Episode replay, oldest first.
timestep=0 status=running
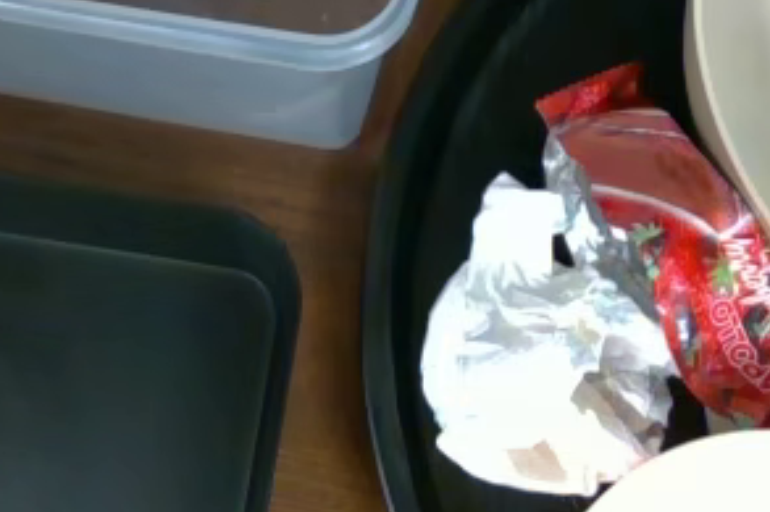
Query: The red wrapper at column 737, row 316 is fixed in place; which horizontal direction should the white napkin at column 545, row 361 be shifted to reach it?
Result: right
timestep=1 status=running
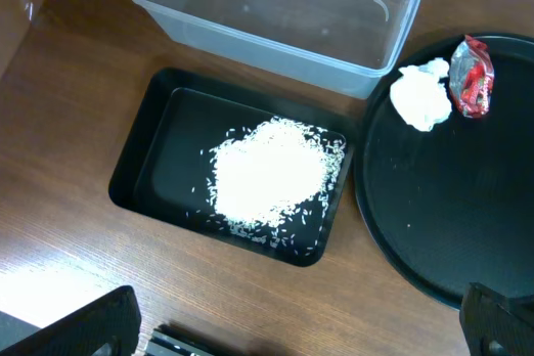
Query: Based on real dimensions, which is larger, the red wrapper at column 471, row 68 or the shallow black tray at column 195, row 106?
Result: the shallow black tray
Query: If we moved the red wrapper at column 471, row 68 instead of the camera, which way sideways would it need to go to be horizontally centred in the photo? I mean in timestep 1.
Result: left
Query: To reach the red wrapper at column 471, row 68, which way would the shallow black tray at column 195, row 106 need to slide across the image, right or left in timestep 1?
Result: right
